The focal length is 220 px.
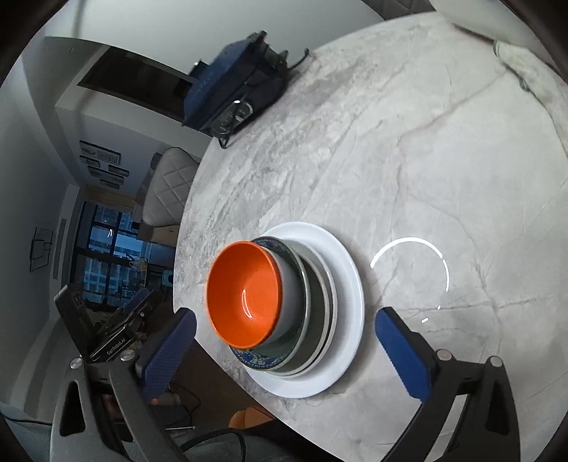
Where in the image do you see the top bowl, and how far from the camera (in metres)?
(245, 295), 0.258 metres

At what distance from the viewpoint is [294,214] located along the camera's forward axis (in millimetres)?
312

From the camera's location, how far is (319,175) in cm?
29.5

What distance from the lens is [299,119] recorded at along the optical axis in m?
0.36

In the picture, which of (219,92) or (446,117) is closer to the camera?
(446,117)

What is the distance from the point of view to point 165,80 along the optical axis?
7.135 ft

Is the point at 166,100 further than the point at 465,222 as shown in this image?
Yes

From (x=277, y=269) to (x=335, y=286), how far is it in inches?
2.53

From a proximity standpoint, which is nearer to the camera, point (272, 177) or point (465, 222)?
point (465, 222)

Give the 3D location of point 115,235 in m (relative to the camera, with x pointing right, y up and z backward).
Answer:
(-4.057, 0.235, -4.056)

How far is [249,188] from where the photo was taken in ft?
1.40

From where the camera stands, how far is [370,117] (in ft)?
0.81

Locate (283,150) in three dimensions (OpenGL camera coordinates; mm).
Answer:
(-3, 174, -373)

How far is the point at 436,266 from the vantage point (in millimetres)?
162

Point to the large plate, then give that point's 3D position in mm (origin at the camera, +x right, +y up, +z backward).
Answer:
(349, 295), at (63, -48, -199)

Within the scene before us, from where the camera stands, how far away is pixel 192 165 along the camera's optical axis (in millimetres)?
1107

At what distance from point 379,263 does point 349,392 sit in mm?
142

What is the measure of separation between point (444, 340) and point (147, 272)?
146.62 inches

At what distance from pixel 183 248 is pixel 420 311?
66.7 cm
